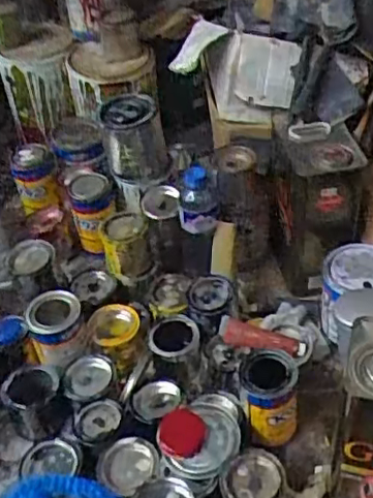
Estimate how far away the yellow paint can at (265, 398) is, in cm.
83.3
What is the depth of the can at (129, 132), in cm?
103.7
